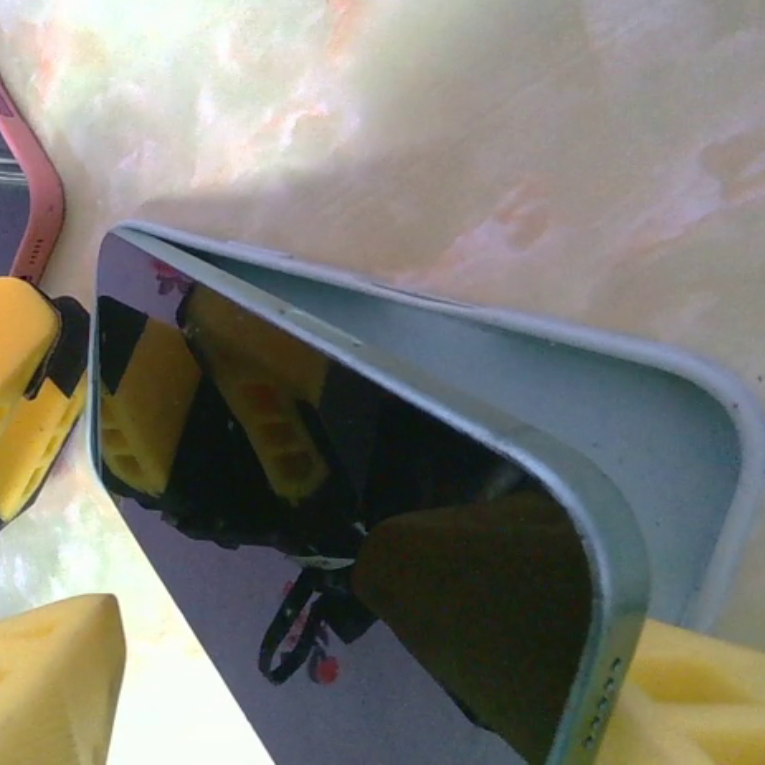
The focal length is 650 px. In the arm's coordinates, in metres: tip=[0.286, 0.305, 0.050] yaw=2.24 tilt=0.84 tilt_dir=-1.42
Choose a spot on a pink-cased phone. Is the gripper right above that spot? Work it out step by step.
Pink-cased phone: pixel (45, 182)
Going straight down, the gripper lands at: (443, 556)
Offset right in the picture ≈ -0.131 m
Offset up in the picture ≈ 0.091 m
Picture right, in the arm's axes = (cos(yaw), sin(yaw)) = (cos(2.24), sin(2.24)) = (-0.620, 0.784)
Picture up, in the arm's axes = (-sin(yaw), cos(yaw)) = (-0.784, -0.620)
Move = offset right × picture right + offset up × picture up = -0.131 × (-0.620, 0.784) + 0.091 × (-0.784, -0.620) = (0.010, -0.159) m
Goal = tip + move = (0.286, 0.305) + (0.010, -0.159) = (0.296, 0.146) m
Length of the move = √(0.010² + (-0.159)²) = 0.159 m
Lined up (within 0.02 m)? 0.159 ≥ 0.02, so no
